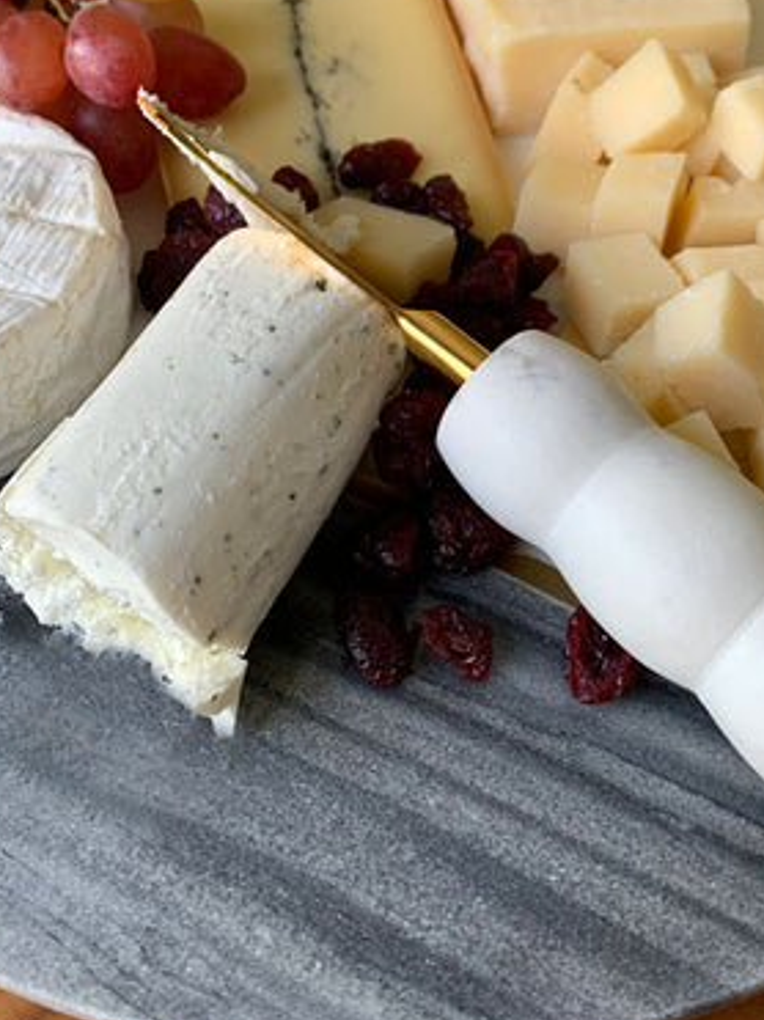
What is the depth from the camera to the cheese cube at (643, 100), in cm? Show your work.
Opposite edges: (590, 99), (711, 99)
Actual span across the view ~ 2.9 cm
Apparent span = 711 - 590 = 121 px
Focal length ~ 1360 px
Distance from the camera = focal length * actual span / apparent span = 1360 * 2.9 / 121 = 32.6 cm
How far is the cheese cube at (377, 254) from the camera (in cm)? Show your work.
Opposite edges: (316, 209), (447, 279)
Actual span across the view ~ 3.4 cm
Apparent span = sqrt((447 - 316)**2 + (279 - 209)**2) = 149 px
Distance from the camera = focal length * actual span / apparent span = 1360 * 3.4 / 149 = 31.0 cm
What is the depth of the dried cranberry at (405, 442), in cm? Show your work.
Opposite edges: (410, 390), (410, 494)
Actual span across the view ~ 2.1 cm
Apparent span = 494 - 390 = 104 px
Distance from the camera = focal length * actual span / apparent span = 1360 * 2.1 / 104 = 27.5 cm
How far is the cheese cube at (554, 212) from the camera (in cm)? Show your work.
Opposite edges: (567, 157), (542, 252)
Actual span across the view ~ 2.4 cm
Apparent span = sqrt((567 - 542)**2 + (252 - 157)**2) = 98 px
Distance from the camera = focal length * actual span / apparent span = 1360 * 2.4 / 98 = 33.3 cm
